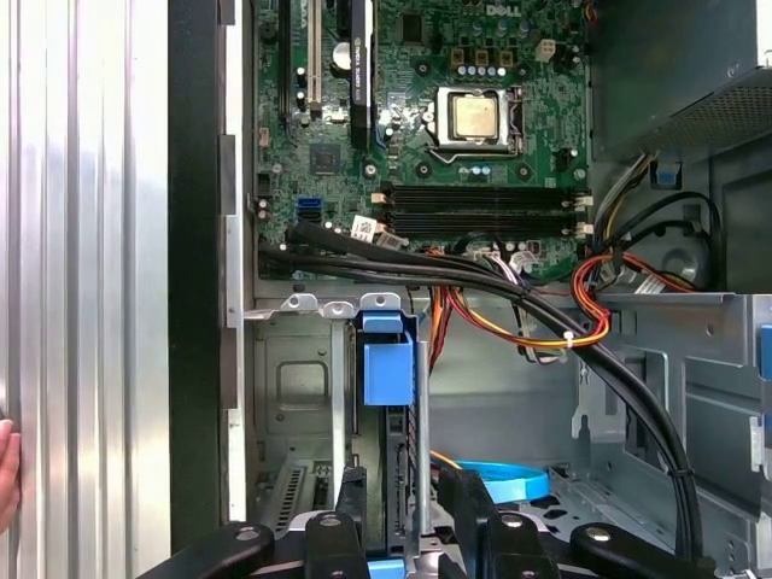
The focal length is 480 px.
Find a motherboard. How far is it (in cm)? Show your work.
Position in the image: (422, 123)
Endpoints: (256, 138), (586, 138)
Span in pixels = 586 - 256 = 330 px
Actual span ≈ 24.3 cm
Distance from the camera = focal length · actual span / span in pixels = 480 · 24.3 / 330 = 35.3 cm
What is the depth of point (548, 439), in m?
0.368
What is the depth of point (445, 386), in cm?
36.2
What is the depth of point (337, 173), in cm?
33.8
